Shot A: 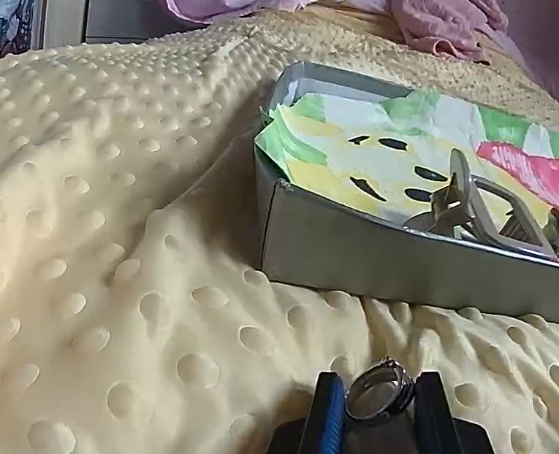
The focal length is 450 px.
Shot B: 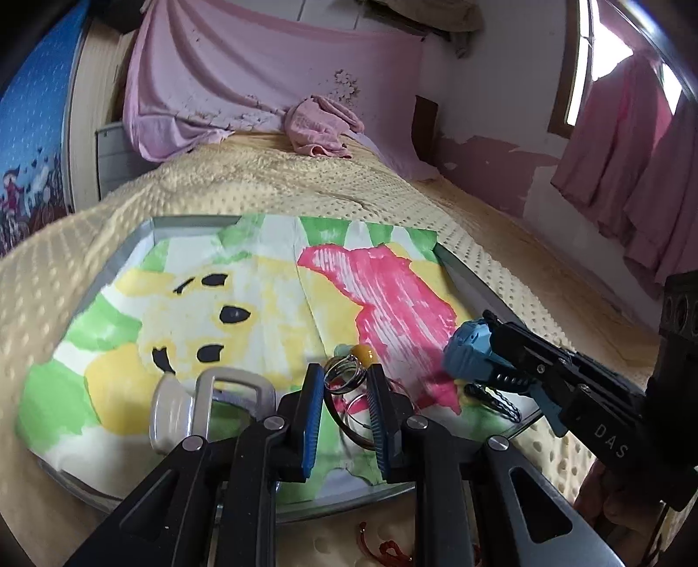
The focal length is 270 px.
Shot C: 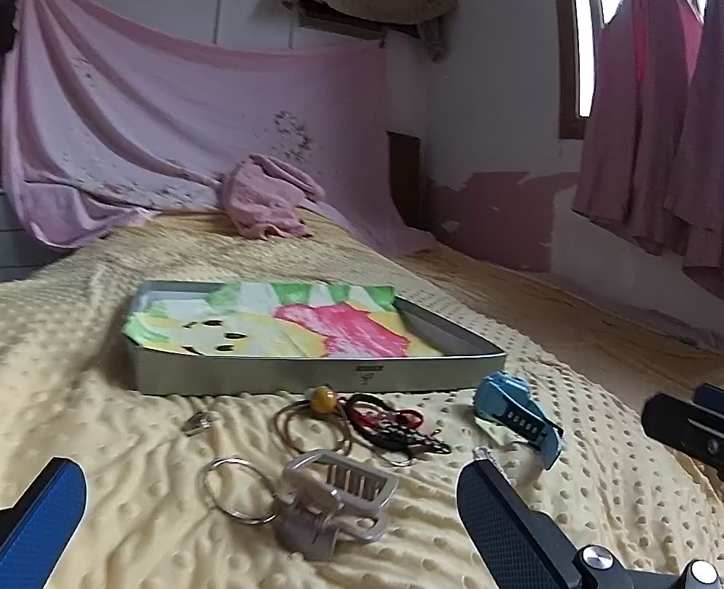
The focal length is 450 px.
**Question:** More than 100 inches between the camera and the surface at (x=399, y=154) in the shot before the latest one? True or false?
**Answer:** false

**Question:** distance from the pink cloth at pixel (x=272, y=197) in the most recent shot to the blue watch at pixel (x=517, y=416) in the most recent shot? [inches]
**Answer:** ~48.5 inches

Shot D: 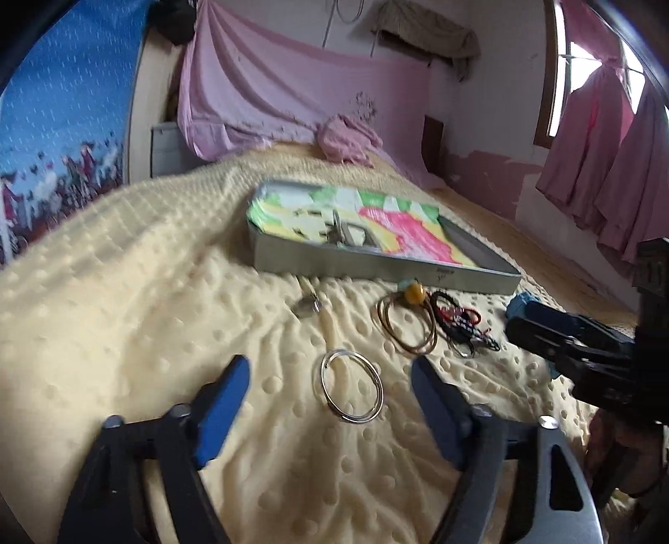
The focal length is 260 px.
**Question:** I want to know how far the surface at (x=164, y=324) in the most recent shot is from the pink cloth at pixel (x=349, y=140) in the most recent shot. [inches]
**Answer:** ~50.6 inches

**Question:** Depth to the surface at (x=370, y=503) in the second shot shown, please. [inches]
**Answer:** ~3.9 inches

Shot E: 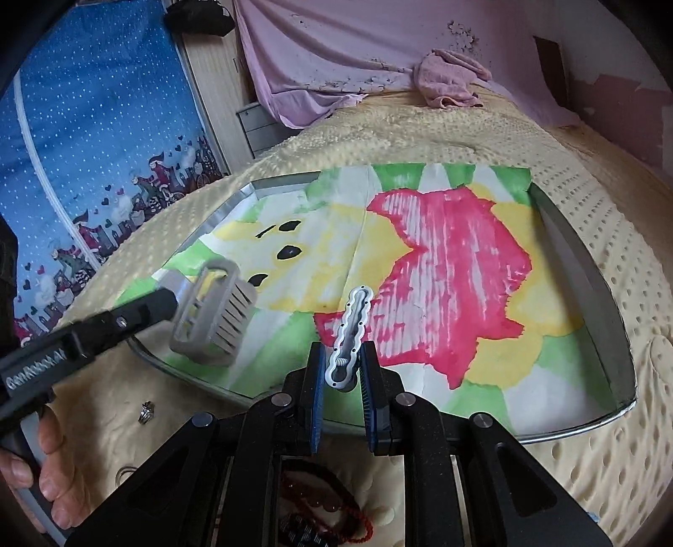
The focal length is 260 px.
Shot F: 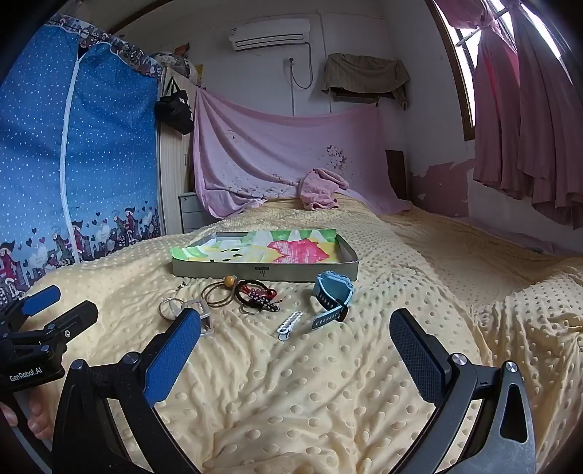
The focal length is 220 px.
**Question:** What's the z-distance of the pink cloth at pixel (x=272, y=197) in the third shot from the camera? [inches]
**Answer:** ~55.6 inches

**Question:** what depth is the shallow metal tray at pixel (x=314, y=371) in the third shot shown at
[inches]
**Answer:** ~13.2 inches

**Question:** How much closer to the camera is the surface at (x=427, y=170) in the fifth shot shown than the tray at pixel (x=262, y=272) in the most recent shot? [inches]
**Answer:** 4.9 inches

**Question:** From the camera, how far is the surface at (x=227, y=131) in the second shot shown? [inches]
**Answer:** ~33.7 inches

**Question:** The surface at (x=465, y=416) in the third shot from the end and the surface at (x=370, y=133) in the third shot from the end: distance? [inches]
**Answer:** ~58.0 inches

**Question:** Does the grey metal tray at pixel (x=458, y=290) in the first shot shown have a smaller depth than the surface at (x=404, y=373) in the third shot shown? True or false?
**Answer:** true

